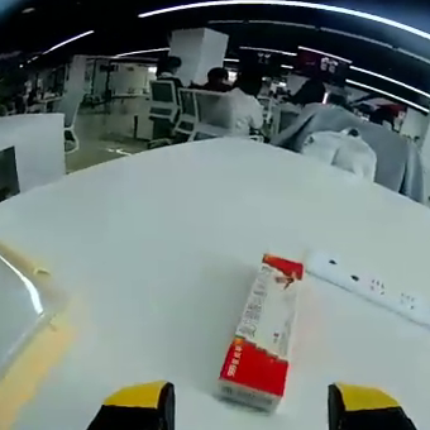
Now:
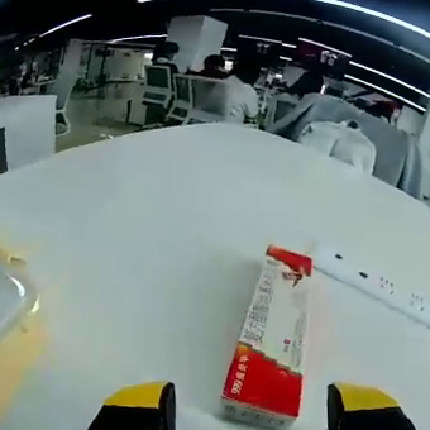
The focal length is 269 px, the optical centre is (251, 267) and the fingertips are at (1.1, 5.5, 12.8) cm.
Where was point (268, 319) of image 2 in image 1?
[261, 316]
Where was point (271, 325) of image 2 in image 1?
[263, 322]
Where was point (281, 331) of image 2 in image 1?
[272, 326]
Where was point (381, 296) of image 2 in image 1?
[371, 297]
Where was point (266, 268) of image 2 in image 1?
[260, 274]
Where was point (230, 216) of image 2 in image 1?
[233, 228]
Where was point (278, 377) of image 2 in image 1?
[268, 363]
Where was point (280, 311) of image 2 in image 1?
[271, 310]
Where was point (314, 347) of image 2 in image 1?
[303, 343]
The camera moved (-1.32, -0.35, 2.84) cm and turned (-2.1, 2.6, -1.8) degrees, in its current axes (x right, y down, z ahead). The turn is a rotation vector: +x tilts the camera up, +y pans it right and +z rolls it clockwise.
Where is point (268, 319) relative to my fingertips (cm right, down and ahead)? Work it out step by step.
Same point in image 1: (261, 316)
Lens distortion: small
With the camera's turn undone = (261, 316) rotated by (2.1, -2.6, 1.8) degrees = (247, 306)
Disparity in x = 247 - 268 = -21 px
Pixels from centre = 247 - 251 = -4 px
Depth = (focal length * move right - pixels from centre * move ahead) / disparity = (269 * (-1.32) - (-4) * 2.84) / (-21) = (-355.08 - (-11.36)) / (-21) = -343.72 / (-21) = 16.4 cm
Right of the camera = (x - centre x) * depth / focal length = (268 - 251) * 16.4 / 269 = 1.0 cm
Down from the camera = (y - centre y) * depth / focal length = (319 - 267) * 16.4 / 269 = 3.2 cm
Offset = (right, down, depth) - fingertips = (1.0, 3.2, 16.4) - (1.1, 5.5, 12.8) = (-0.1, -2.3, 3.6) cm
If I closed now, would that point be between the fingertips? no
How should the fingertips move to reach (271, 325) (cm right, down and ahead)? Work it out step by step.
Same point in image 1: (263, 322)
Lens distortion: small
With the camera's turn undone = (263, 322) rotated by (2.1, -2.6, 1.8) degrees = (249, 312)
Disparity in x = 249 - 271 = -22 px
Pixels from centre = 249 - 251 = -2 px
Depth = (focal length * move right - pixels from centre * move ahead) / disparity = (269 * (-1.32) - (-2) * 2.84) / (-22) = (-355.08 - (-5.68)) / (-22) = -349.4 / (-22) = 15.9 cm
Right of the camera = (x - centre x) * depth / focal length = (271 - 251) * 15.9 / 269 = 1.2 cm
Down from the camera = (y - centre y) * depth / focal length = (325 - 267) * 15.9 / 269 = 3.4 cm
Offset = (right, down, depth) - fingertips = (1.2, 3.4, 15.9) - (1.1, 5.5, 12.8) = (0.1, -2.1, 3.1) cm
If I closed now, would that point be between the fingertips? no
